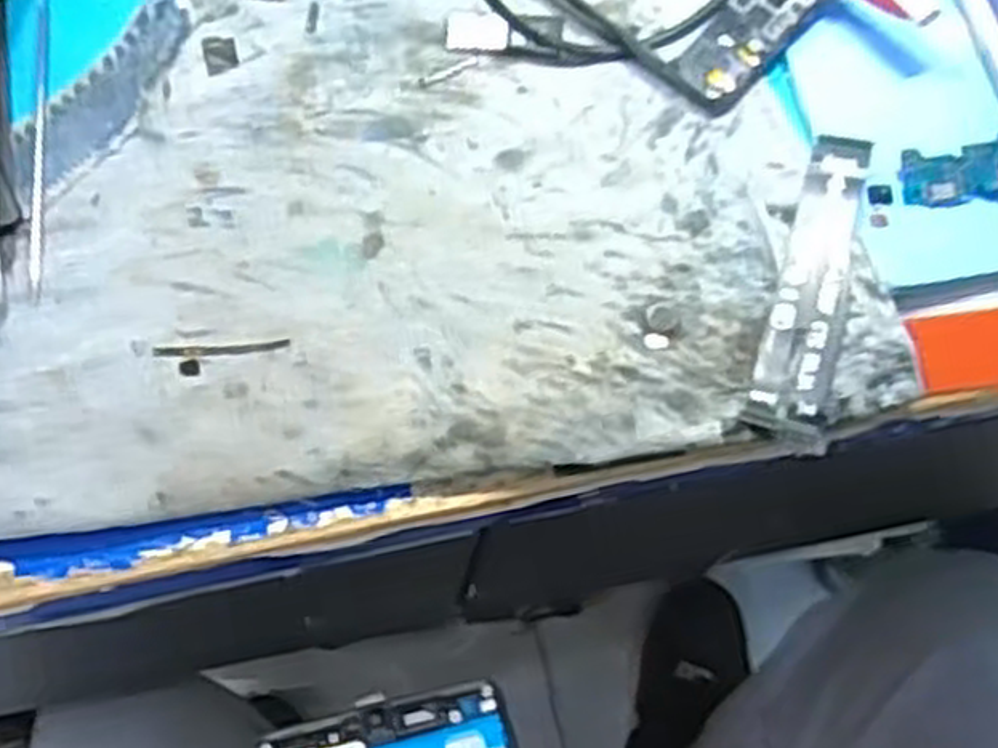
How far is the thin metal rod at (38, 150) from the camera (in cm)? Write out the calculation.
Edge pixels: (42, 3), (34, 299)
Real size: about 9.6 cm
Size in the image = sqrt((42 - 34)^2 + (299 - 3)^2) = 296 px
Focal length: about 1170 px
Depth = focal length * real size / size in the image = 1170 * 9.6 / 296 = 37.9 cm
